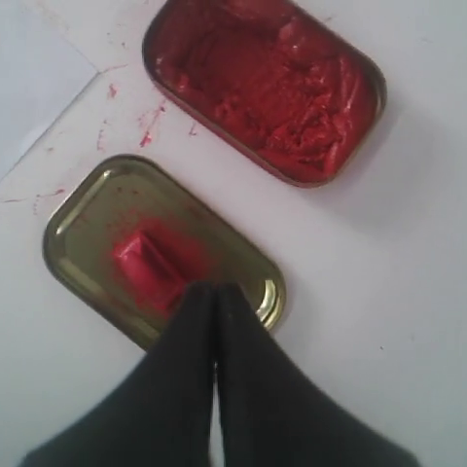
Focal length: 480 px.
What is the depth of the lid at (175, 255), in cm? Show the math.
Actual size ≈ 8.7 cm
Edge pixels: (116, 328), (212, 210)
Apparent size = √((212 - 116)² + (328 - 210)²) = 152 px
Distance from the camera = focal length · actual size / apparent size = 480 · 8.7 / 152 = 27.5 cm
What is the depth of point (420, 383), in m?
0.289
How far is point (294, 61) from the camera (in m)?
0.277
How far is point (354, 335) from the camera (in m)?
0.287
